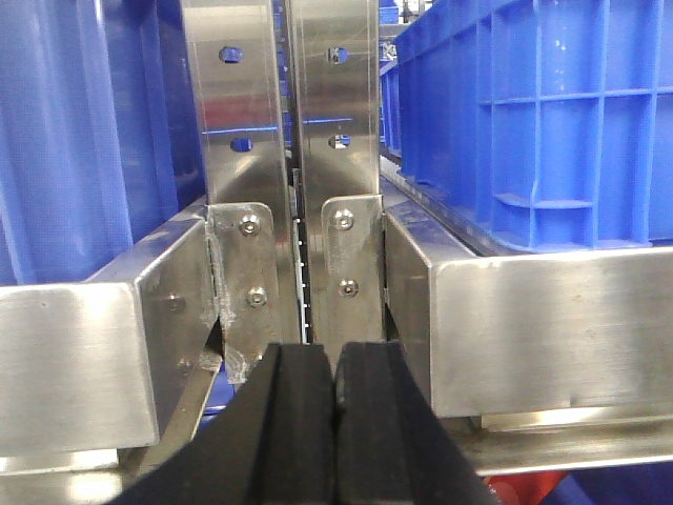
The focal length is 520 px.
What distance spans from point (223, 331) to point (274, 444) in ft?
0.899

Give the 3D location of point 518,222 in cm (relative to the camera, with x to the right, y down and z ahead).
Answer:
(11.2, -0.4, 29.2)

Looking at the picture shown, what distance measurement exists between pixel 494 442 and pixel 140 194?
8.93 inches

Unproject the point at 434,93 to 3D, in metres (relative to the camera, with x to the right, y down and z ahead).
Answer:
(0.101, -0.118, 0.450)

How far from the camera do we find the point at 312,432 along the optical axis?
8.1 centimetres

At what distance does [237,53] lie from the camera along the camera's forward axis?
0.288 metres

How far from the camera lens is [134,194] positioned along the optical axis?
0.924 feet

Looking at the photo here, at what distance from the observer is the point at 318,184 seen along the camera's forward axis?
0.322 metres

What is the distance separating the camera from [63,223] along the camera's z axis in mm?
233

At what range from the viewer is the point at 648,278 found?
21.4 centimetres

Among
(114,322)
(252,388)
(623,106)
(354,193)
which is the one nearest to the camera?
(252,388)

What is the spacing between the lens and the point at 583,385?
22.5 centimetres

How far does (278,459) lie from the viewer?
2.98 inches

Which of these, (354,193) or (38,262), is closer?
(38,262)

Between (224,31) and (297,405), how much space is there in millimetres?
244

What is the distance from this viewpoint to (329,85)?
0.300 meters

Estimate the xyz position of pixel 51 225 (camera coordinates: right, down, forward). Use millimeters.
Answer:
(-118, -2, 232)

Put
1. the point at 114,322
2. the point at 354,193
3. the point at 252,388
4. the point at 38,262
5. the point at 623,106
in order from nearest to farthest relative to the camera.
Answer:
the point at 252,388
the point at 114,322
the point at 38,262
the point at 623,106
the point at 354,193

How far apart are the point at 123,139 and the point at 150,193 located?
0.190 ft

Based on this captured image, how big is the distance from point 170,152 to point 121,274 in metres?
0.148

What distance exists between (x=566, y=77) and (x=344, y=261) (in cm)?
16.6

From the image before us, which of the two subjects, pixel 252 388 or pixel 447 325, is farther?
pixel 447 325

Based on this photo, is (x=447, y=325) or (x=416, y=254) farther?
(x=416, y=254)
